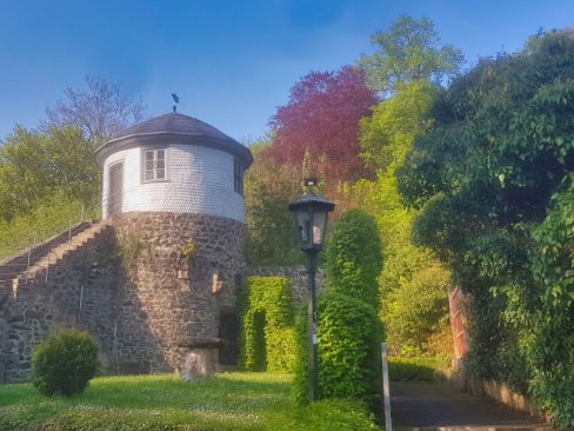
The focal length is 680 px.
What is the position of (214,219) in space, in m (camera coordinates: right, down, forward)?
(-2.18, 0.12, 20.33)

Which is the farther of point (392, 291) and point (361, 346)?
point (392, 291)

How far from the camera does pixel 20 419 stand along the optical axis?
8.97 metres

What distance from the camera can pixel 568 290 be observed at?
27.4 ft

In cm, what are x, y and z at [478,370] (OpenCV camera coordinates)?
(399, 324, 1471)

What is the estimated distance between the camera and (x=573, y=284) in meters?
8.31

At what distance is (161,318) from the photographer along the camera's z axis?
19362mm

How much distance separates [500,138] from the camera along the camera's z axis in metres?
9.41

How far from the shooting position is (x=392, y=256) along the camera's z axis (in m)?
24.2

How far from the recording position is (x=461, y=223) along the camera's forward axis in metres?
11.3

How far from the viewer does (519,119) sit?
30.0 ft

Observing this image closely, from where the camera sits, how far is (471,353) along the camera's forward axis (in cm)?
1506

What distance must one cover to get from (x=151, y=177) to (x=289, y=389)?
8.96 m

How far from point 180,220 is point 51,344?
27.9 ft

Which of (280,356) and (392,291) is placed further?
(392,291)

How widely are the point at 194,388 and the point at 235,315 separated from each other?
26.2 ft

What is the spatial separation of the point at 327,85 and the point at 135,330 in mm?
20284

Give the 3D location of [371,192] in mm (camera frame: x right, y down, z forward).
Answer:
(3577, -991, 29484)

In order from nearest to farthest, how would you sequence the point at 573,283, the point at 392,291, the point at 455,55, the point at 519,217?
the point at 573,283, the point at 519,217, the point at 392,291, the point at 455,55

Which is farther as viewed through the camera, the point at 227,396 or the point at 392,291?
the point at 392,291

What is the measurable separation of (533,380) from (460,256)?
2.76 meters

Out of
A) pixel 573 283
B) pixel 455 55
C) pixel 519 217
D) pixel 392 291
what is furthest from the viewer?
pixel 455 55

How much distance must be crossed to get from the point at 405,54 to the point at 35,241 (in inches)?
860
